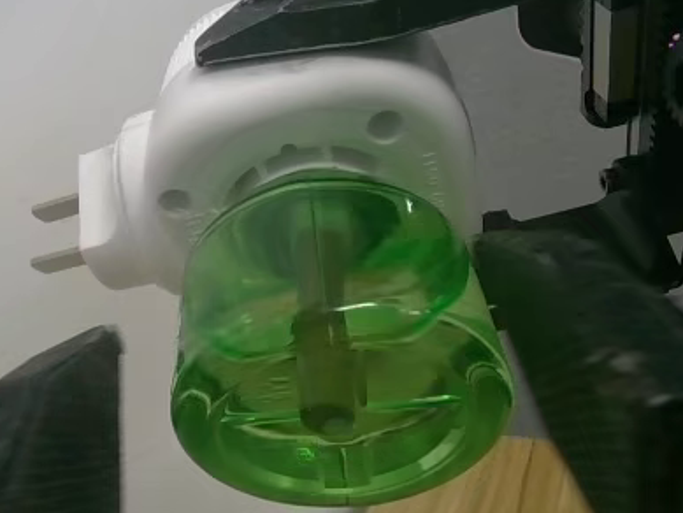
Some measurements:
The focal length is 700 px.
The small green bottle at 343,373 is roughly 0.046 m across.
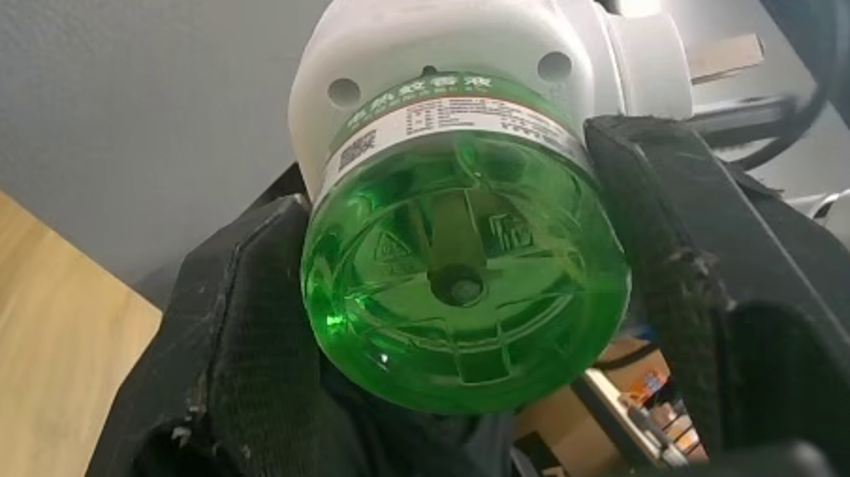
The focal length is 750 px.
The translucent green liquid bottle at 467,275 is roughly 0.041 m across.
